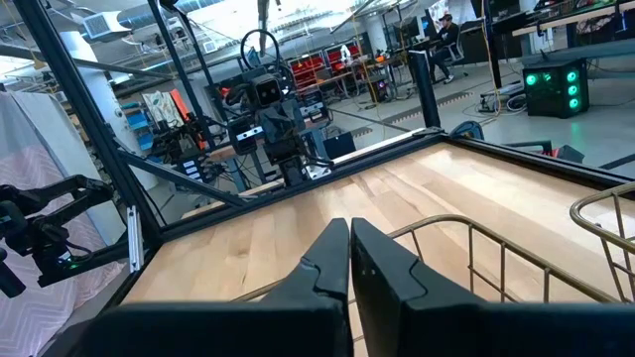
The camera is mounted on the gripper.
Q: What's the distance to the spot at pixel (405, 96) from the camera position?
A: About 4.671 meters
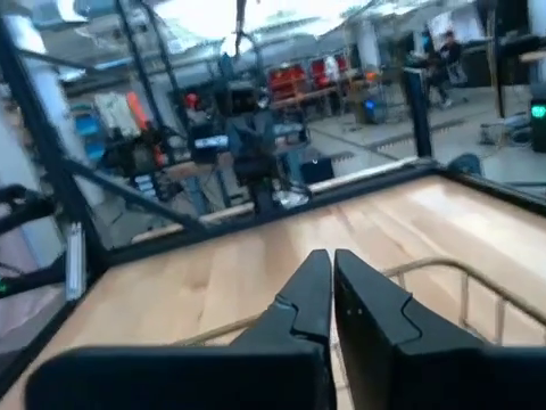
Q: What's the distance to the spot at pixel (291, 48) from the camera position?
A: About 4.316 meters
